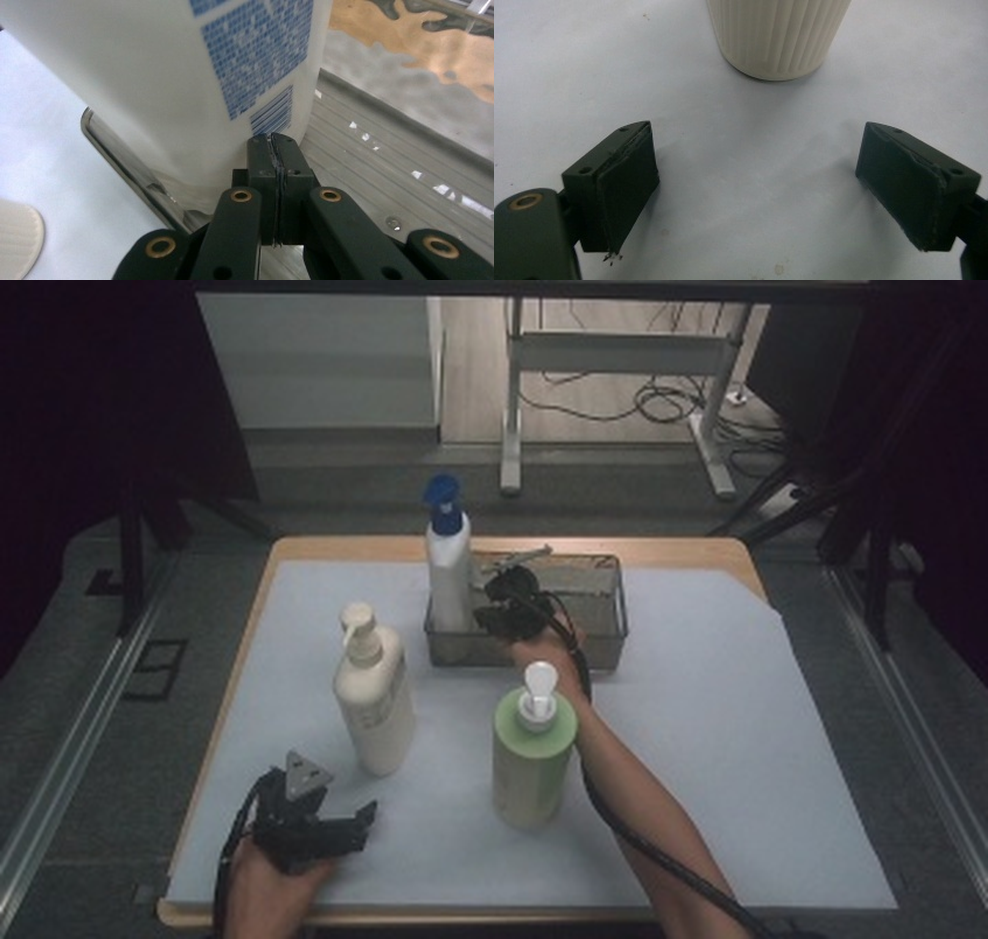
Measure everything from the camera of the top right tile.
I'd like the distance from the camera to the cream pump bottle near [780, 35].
about 98 millimetres
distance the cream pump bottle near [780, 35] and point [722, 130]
about 45 millimetres
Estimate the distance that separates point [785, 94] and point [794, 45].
about 24 millimetres
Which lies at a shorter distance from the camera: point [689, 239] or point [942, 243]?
point [942, 243]
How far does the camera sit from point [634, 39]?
about 132 millimetres
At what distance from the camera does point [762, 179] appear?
about 103 millimetres
